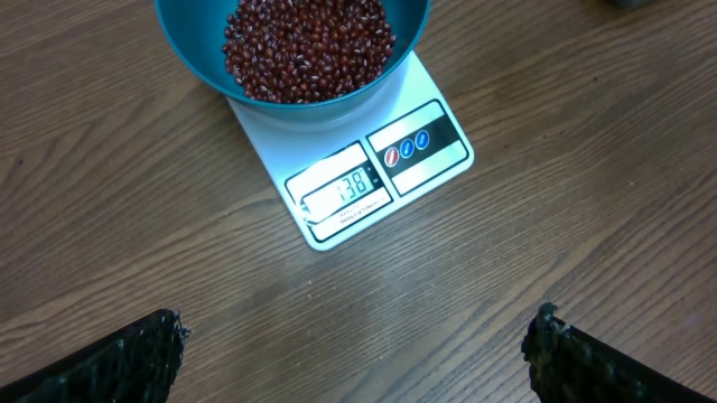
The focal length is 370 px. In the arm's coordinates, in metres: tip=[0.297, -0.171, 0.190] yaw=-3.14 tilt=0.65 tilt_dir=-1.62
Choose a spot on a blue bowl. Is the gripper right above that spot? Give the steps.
Blue bowl: at (193, 18)
Spot straight below the gripper: (348, 293)
Gap right in the picture ≈ -0.110 m
Gap up in the picture ≈ 0.184 m
Picture right, in the arm's axes = (cos(yaw), sin(yaw)) = (cos(-3.14), sin(-3.14)) = (-1.000, -0.002)
Picture up, in the arm's axes = (-sin(yaw), cos(yaw)) = (0.002, -1.000)
Move = gap right × picture right + gap up × picture up = -0.110 × (-1.000, -0.002) + 0.184 × (0.002, -1.000) = (0.110, -0.184) m
Goal = tip + move = (0.297, -0.171) + (0.110, -0.184) = (0.407, -0.355) m
Length of the move = √(0.110² + (-0.184)²) = 0.214 m
Lined up (within 0.02 m)? 0.214 ≥ 0.02, so no
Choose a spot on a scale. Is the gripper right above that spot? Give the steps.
Scale: at (354, 163)
Spot straight below the gripper: (348, 293)
Gap right in the picture ≈ 0.003 m
Gap up in the picture ≈ 0.100 m
Picture right, in the arm's axes = (cos(yaw), sin(yaw)) = (cos(-3.14), sin(-3.14)) = (-1.000, -0.002)
Picture up, in the arm's axes = (-sin(yaw), cos(yaw)) = (0.002, -1.000)
Move = gap right × picture right + gap up × picture up = 0.003 × (-1.000, -0.002) + 0.100 × (0.002, -1.000) = (-0.003, -0.100) m
Goal = tip + move = (0.297, -0.171) + (-0.003, -0.100) = (0.294, -0.271) m
Length of the move = √((-0.003)² + (-0.100)²) = 0.100 m
Lined up (within 0.02 m)? 0.100 ≥ 0.02, so no
